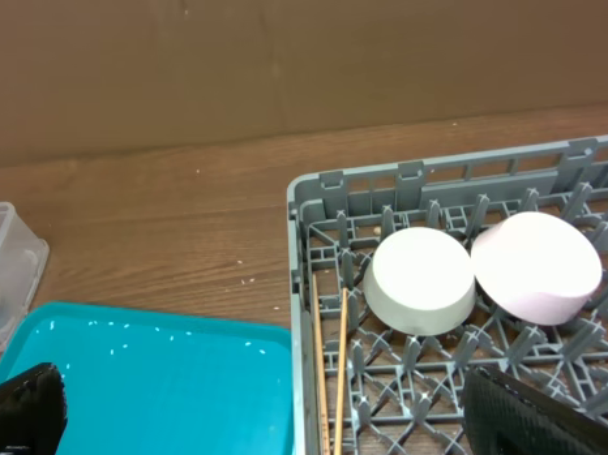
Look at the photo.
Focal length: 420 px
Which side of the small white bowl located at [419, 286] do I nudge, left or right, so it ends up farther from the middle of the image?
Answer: left
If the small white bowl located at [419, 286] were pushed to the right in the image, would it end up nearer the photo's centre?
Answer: no
